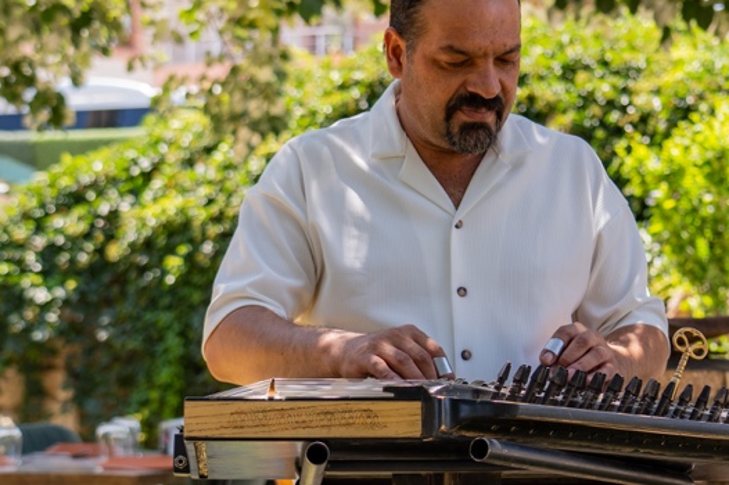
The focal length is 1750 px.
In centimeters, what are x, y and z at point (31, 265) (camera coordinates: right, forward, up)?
(-225, 1200, -16)

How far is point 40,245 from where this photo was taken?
472 inches

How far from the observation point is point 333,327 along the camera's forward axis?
2500 millimetres

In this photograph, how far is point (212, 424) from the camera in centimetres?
193

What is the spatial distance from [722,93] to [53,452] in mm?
5216

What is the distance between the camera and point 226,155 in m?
11.3

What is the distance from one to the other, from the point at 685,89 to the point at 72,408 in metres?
4.55

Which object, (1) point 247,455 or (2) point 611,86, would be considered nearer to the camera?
(1) point 247,455

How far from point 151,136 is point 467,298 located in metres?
9.53

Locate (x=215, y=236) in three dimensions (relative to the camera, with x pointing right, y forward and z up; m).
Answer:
(-0.93, 11.04, 0.04)

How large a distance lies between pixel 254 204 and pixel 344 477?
0.66 m

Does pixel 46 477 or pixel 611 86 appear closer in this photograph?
pixel 46 477

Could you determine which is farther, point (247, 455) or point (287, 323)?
point (287, 323)

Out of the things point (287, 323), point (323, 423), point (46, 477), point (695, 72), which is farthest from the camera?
point (695, 72)

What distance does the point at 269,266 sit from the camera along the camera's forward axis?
2527 millimetres

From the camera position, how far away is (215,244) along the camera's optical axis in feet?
36.0

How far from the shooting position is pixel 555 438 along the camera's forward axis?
1.83 meters

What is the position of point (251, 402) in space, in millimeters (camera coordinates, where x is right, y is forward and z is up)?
(-122, 1895, -173)

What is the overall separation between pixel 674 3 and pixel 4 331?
644 cm

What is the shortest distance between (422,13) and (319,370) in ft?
1.82

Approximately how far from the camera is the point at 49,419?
1185 cm

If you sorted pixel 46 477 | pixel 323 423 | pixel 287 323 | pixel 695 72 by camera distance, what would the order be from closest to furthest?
pixel 323 423 → pixel 287 323 → pixel 46 477 → pixel 695 72

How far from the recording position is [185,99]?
392 inches
